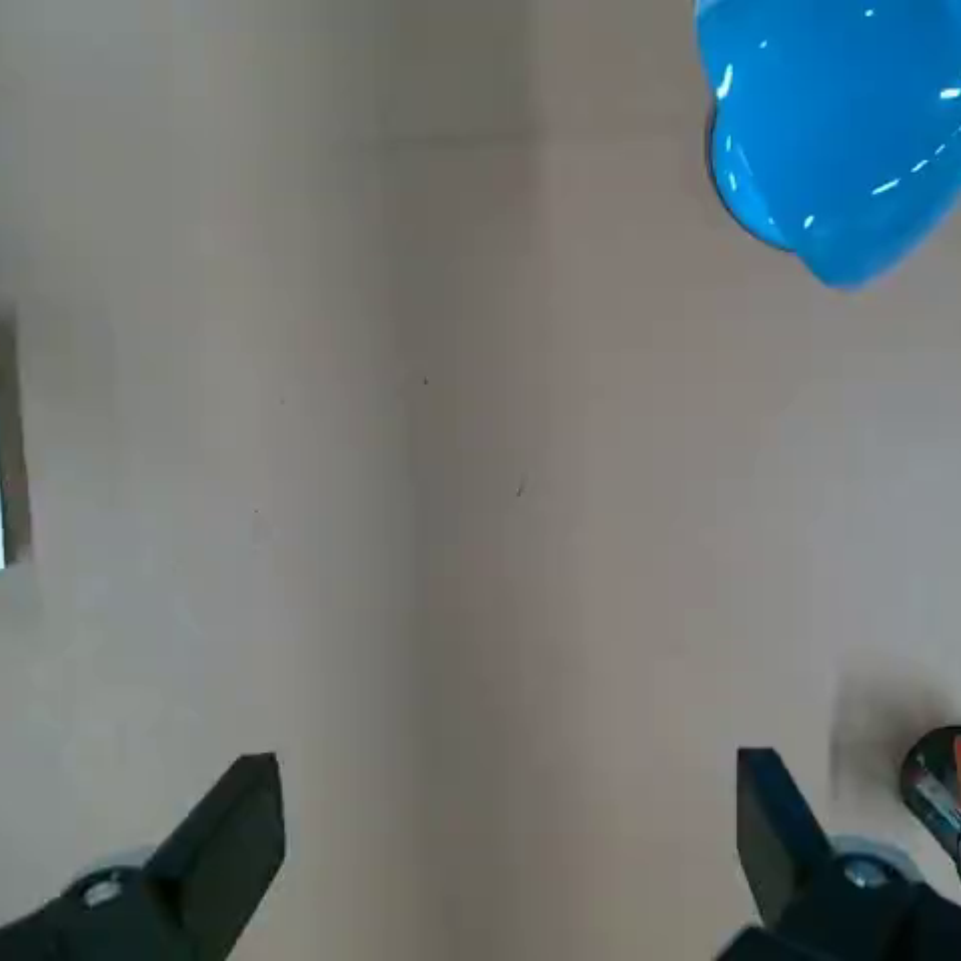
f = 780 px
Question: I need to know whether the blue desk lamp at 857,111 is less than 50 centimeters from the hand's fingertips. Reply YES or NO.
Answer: YES

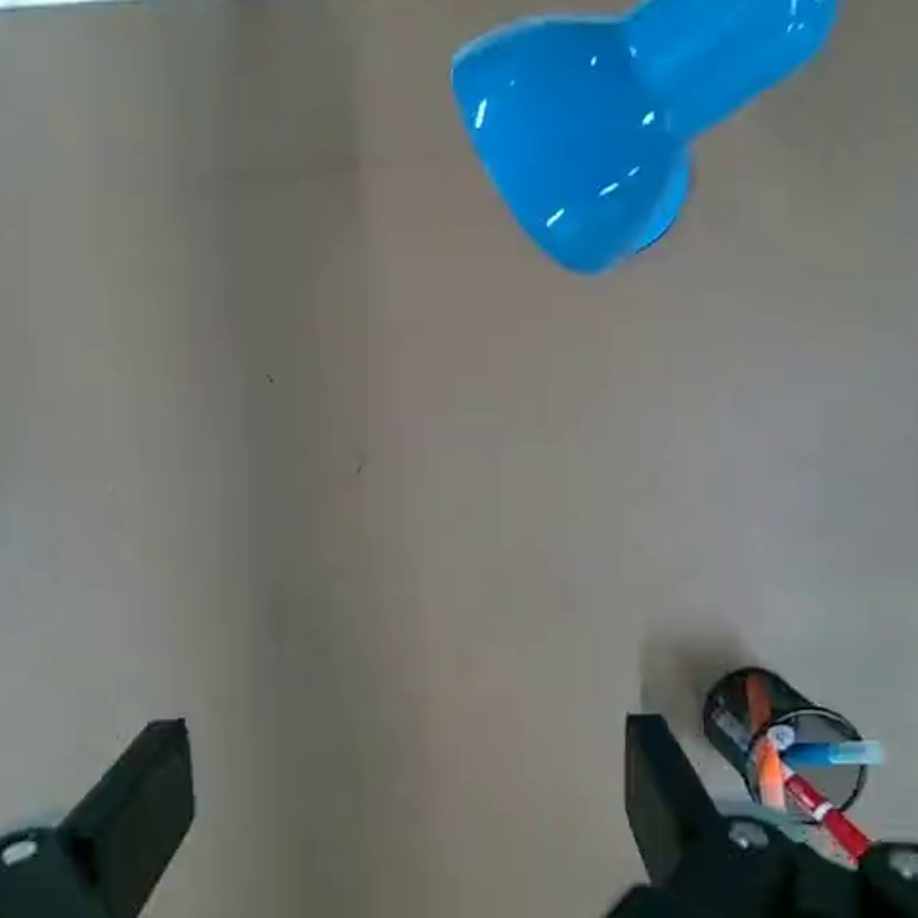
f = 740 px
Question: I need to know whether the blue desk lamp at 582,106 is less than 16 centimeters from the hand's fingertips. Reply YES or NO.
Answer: NO

